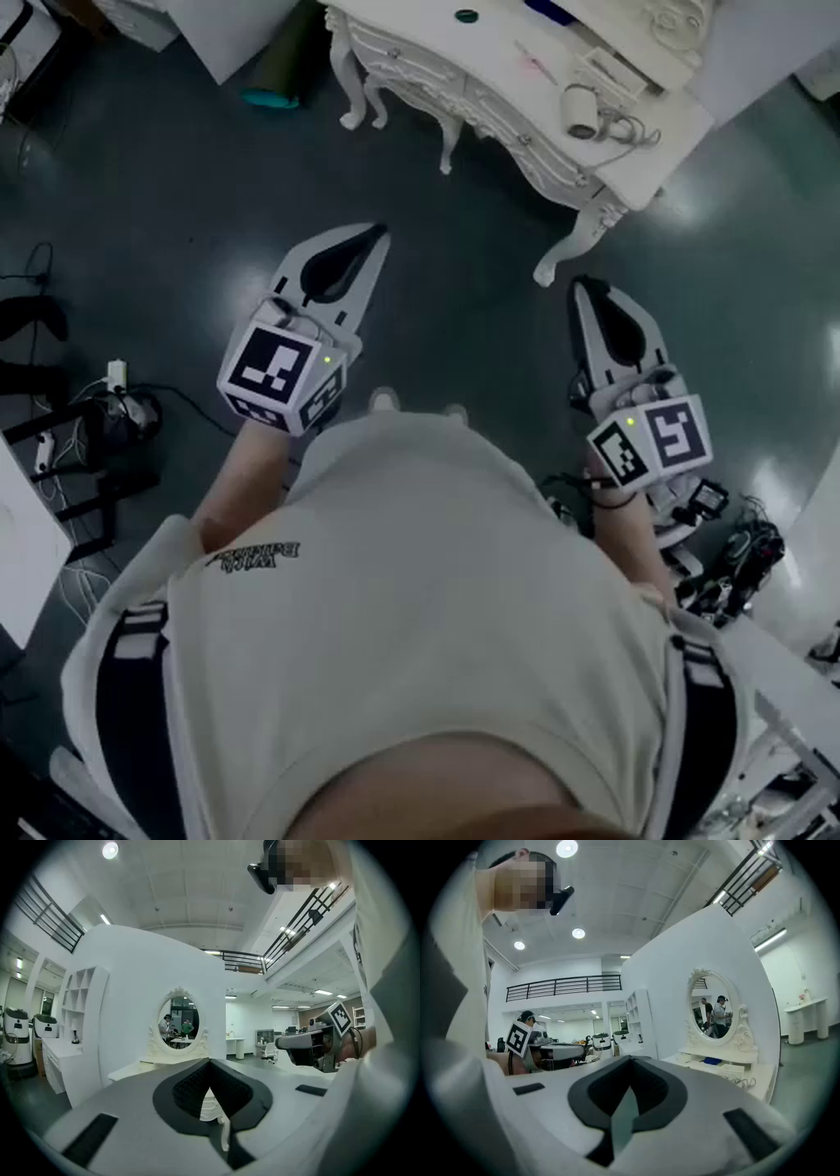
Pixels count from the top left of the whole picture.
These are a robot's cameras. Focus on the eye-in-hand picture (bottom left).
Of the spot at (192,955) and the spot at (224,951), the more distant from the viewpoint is the spot at (224,951).
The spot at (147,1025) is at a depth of 962 mm.
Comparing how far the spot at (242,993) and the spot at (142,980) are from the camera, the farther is the spot at (242,993).
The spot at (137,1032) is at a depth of 944 mm.
